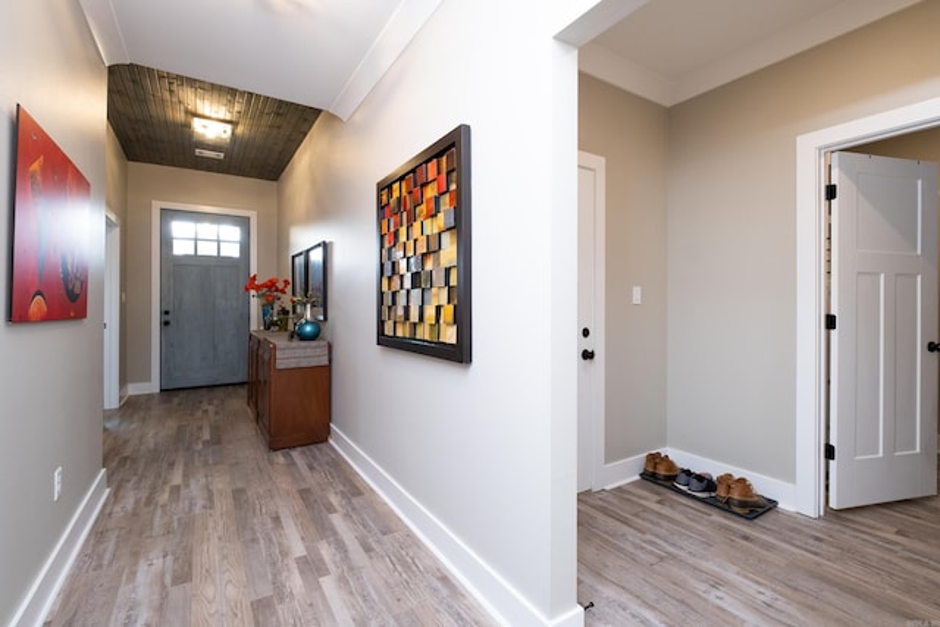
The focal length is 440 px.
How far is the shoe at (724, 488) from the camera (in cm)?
244.7
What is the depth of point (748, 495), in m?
2.35
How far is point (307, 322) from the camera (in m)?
3.66
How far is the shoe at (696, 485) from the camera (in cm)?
256.4
